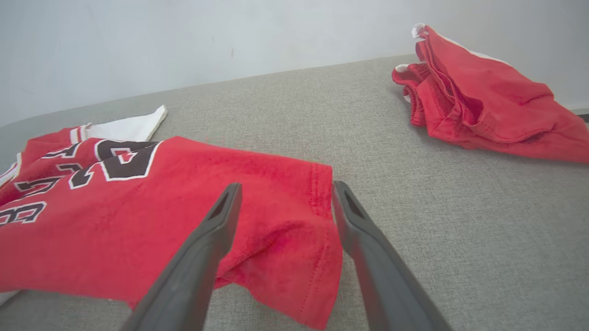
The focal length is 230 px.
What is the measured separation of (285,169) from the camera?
181 millimetres

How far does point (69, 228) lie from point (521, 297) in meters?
0.31

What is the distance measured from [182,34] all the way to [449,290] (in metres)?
0.62

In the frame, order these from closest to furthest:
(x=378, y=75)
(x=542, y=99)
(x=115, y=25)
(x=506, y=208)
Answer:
1. (x=506, y=208)
2. (x=542, y=99)
3. (x=378, y=75)
4. (x=115, y=25)

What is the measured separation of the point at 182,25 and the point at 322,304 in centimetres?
58.3

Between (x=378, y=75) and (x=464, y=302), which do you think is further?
(x=378, y=75)

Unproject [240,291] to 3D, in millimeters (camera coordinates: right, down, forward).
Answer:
(-38, 77, 156)

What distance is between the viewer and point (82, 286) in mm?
148

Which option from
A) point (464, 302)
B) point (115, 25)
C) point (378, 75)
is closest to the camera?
point (464, 302)

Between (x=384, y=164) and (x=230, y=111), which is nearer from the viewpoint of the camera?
(x=384, y=164)

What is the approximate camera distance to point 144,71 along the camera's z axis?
527 millimetres

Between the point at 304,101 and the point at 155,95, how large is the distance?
0.27 meters

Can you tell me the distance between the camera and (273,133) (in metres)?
0.26

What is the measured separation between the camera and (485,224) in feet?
0.53

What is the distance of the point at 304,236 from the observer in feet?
0.49

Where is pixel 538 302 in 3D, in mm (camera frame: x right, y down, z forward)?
(152, 75, 129)

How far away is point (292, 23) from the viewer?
1.536 feet

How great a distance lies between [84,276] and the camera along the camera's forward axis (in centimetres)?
15.0

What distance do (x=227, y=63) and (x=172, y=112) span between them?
0.883ft

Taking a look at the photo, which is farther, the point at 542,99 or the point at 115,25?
the point at 115,25

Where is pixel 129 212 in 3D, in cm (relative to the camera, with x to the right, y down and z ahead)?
(-12.4, 2.3, 16.6)

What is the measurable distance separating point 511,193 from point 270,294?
0.667 ft

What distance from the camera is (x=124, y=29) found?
0.47 meters
